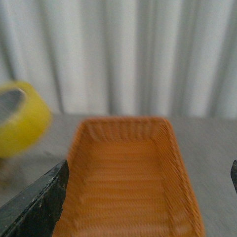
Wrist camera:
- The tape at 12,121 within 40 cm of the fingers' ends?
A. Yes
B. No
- A. Yes
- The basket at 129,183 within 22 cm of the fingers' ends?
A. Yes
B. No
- B. No
